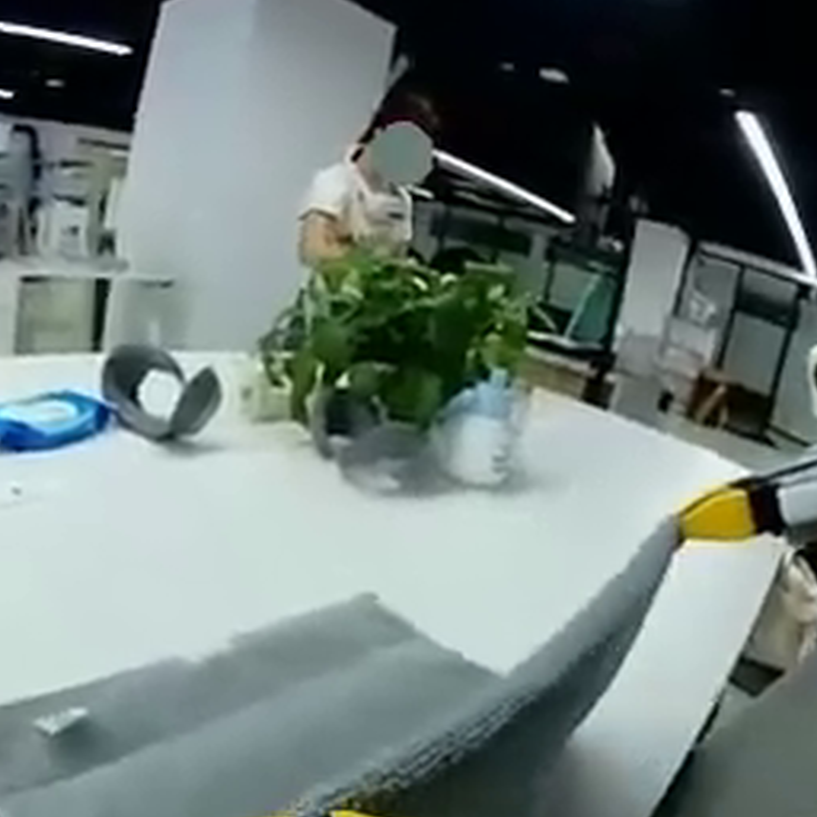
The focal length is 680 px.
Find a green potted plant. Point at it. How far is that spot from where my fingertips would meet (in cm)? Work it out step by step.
Where the fingertips would meet: at (322, 767), depth ≈ 12.4 cm
Green potted plant: at (378, 339), depth ≈ 86.2 cm
Ahead = object depth - fingertip depth = 86.2 - 12.4 = 73.8 cm
Right of the fingertips ≈ 5.8 cm
Down from the fingertips ≈ -26.8 cm
Total distance = sqrt(ahead^2 + right^2 + down^2) = sqrt(73.8^2 + 5.8^2 + (-26.8)^2) = 78.7 cm
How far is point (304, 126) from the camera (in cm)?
338.3
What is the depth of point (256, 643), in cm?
47.0
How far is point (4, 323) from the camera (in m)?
2.60
